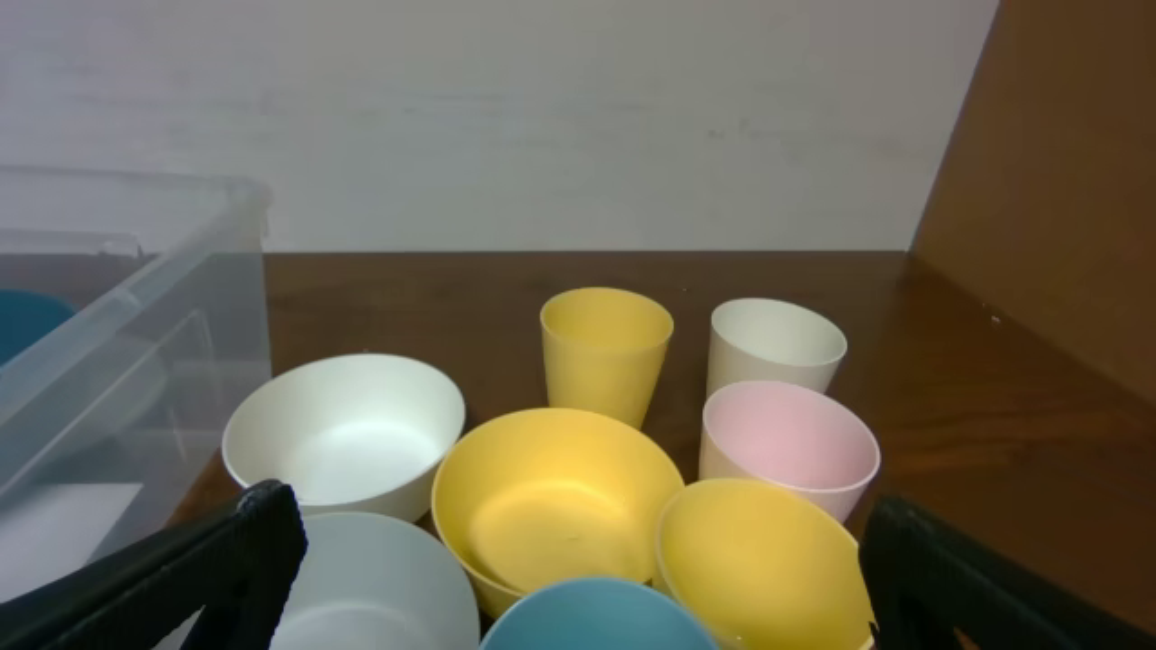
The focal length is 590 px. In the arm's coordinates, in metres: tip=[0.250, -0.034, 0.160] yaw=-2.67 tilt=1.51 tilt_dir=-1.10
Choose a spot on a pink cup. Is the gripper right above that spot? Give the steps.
Pink cup: at (784, 436)
Where the gripper would land: below the image
Offset right in the image ~ 0.111 m
Offset up in the image ~ 0.177 m
Image right, in the arm's axes = (cos(yaw), sin(yaw)) = (cos(-2.67), sin(-2.67)) = (-0.891, -0.454)
Image up, in the arm's axes = (-sin(yaw), cos(yaw)) = (0.454, -0.891)
Move = offset right * image right + offset up * image up = 0.111 * (-0.891, -0.454) + 0.177 * (0.454, -0.891) = (-0.019, -0.208) m
Target = tip + move = (0.250, -0.034) + (-0.019, -0.208) = (0.231, -0.242) m
Length of the move = sqrt((-0.019)**2 + (-0.208)**2) = 0.209 m
Lined up (within 0.02 m)? 0.209 >= 0.02, so no
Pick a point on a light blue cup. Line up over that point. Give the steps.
Light blue cup: at (591, 612)
Where the gripper would land: below the image
Offset right in the image ~ 0.007 m
Offset up in the image ~ 0.058 m
Image right, in the arm's axes = (cos(yaw), sin(yaw)) = (cos(-2.67), sin(-2.67)) = (-0.891, -0.454)
Image up, in the arm's axes = (-sin(yaw), cos(yaw)) = (0.454, -0.891)
Move = offset right * image right + offset up * image up = 0.007 * (-0.891, -0.454) + 0.058 * (0.454, -0.891) = (0.020, -0.055) m
Target = tip + move = (0.250, -0.034) + (0.020, -0.055) = (0.270, -0.089) m
Length of the move = sqrt(0.020**2 + (-0.055)**2) = 0.059 m
Lined up before the move (within 0.02 m)? 0.059 >= 0.02, so no
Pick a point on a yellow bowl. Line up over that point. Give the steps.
Yellow bowl: at (555, 484)
Where the gripper would land: below the image
Offset right in the image ~ -0.009 m
Offset up in the image ~ 0.183 m
Image right, in the arm's axes = (cos(yaw), sin(yaw)) = (cos(-2.67), sin(-2.67)) = (-0.891, -0.454)
Image up, in the arm's axes = (-sin(yaw), cos(yaw)) = (0.454, -0.891)
Move = offset right * image right + offset up * image up = -0.009 * (-0.891, -0.454) + 0.183 * (0.454, -0.891) = (0.091, -0.159) m
Target = tip + move = (0.250, -0.034) + (0.091, -0.159) = (0.341, -0.193) m
Length of the move = sqrt(0.091**2 + (-0.159)**2) = 0.183 m
Lined up before the move (within 0.02 m)? 0.183 >= 0.02, so no
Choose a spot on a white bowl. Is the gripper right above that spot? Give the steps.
White bowl: at (347, 430)
Where the gripper would land: below the image
Offset right in the image ~ -0.137 m
Offset up in the image ~ 0.214 m
Image right, in the arm's axes = (cos(yaw), sin(yaw)) = (cos(-2.67), sin(-2.67)) = (-0.891, -0.454)
Image up, in the arm's axes = (-sin(yaw), cos(yaw)) = (0.454, -0.891)
Move = offset right * image right + offset up * image up = -0.137 * (-0.891, -0.454) + 0.214 * (0.454, -0.891) = (0.219, -0.128) m
Target = tip + move = (0.250, -0.034) + (0.219, -0.128) = (0.469, -0.162) m
Length of the move = sqrt(0.219**2 + (-0.128)**2) = 0.254 m
Lined up (within 0.02 m)? 0.254 >= 0.02, so no
